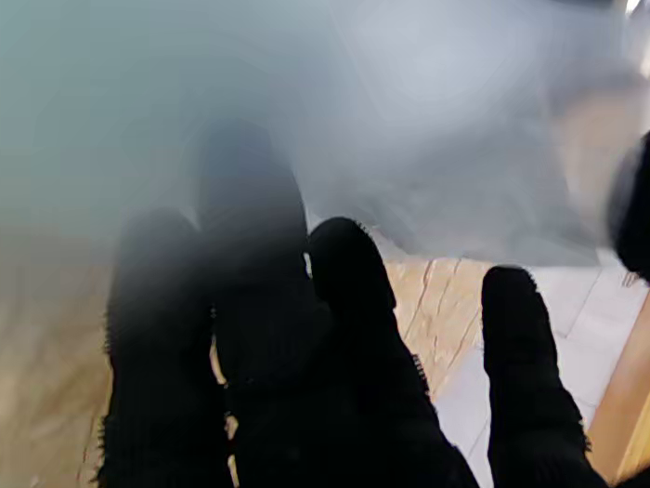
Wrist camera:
<question>Is the surface at (46, 368) more in the foreground than the surface at (594, 428)?</question>
<answer>yes</answer>
<question>Give the depth of the surface at (43, 46) relative to the camera. [metres]</question>
<answer>about 0.132 meters</answer>
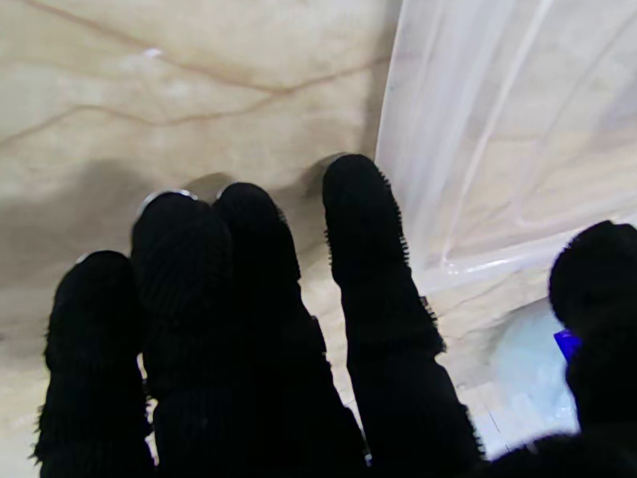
<question>Is the surface at (609, 44) more in the foreground than the surface at (182, 265)?</question>
<answer>no</answer>
<question>Give the depth of the surface at (424, 28) relative to the camera. [metres]</question>
<answer>about 0.093 meters</answer>
